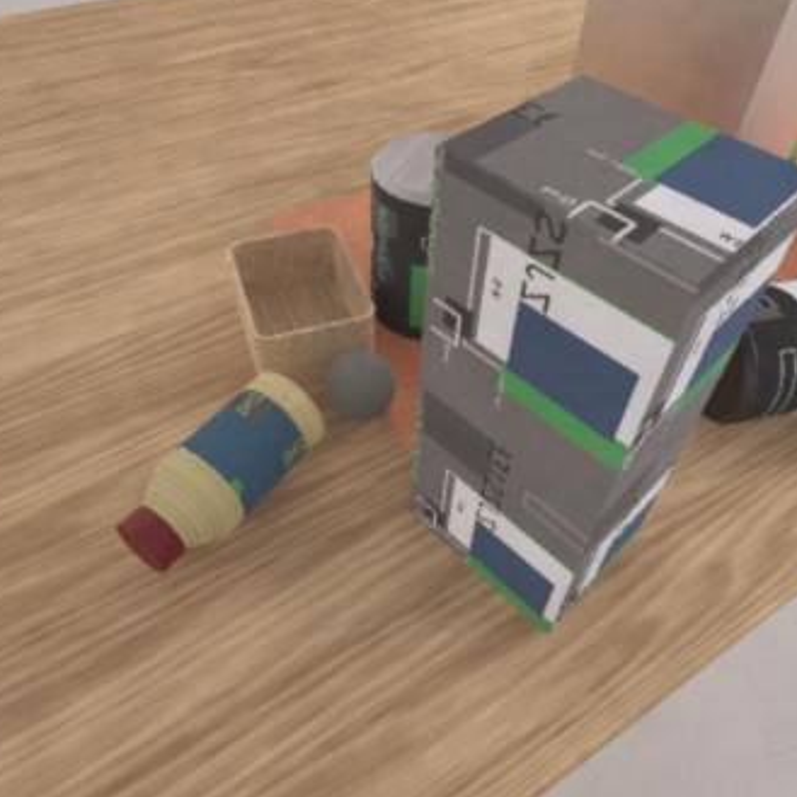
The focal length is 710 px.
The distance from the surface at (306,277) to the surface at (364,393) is 0.131 m.
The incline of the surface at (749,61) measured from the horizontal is 89°.
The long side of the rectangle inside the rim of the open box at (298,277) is 0.087 m.
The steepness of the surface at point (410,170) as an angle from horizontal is 0°.
